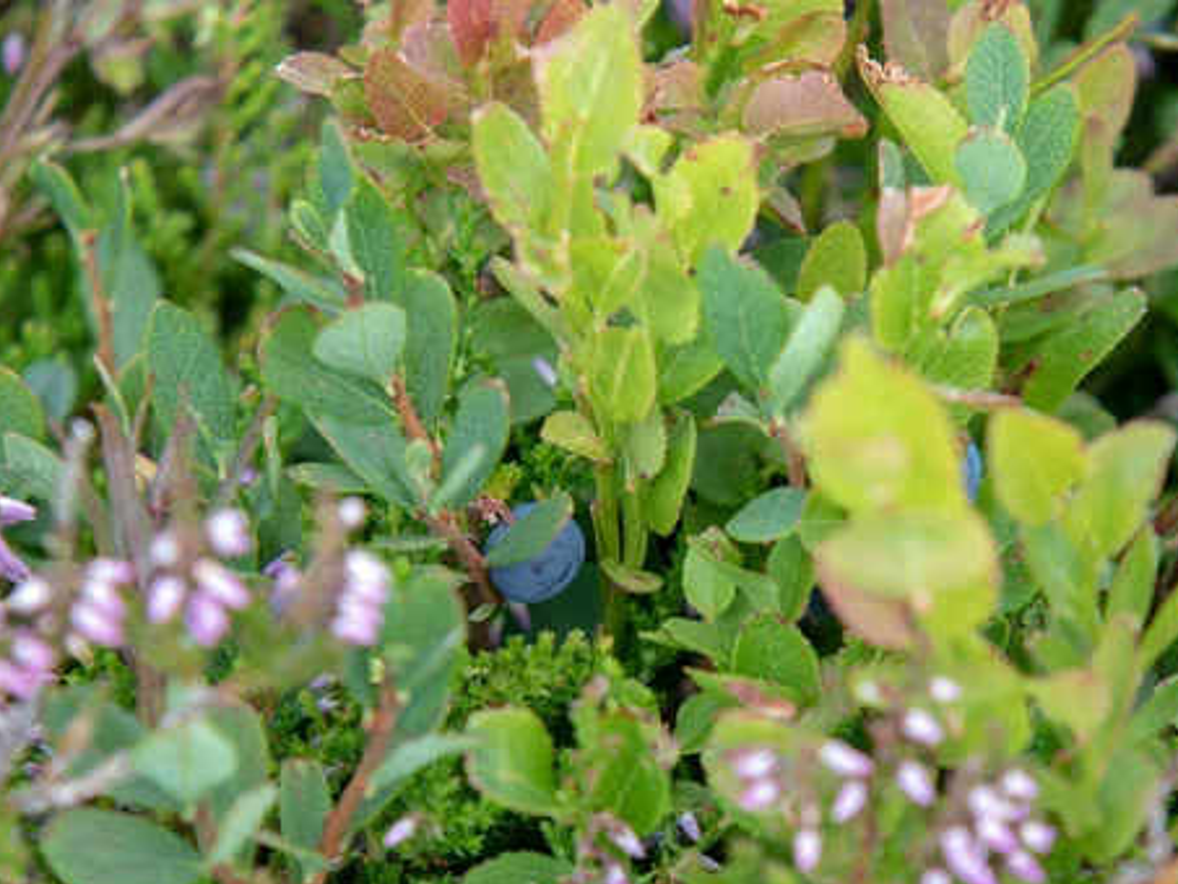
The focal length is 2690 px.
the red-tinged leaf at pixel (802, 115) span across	0.8 cm
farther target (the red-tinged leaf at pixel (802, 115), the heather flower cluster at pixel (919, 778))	the red-tinged leaf
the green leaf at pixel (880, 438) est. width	1.1 cm
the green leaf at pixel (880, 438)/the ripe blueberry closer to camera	the green leaf
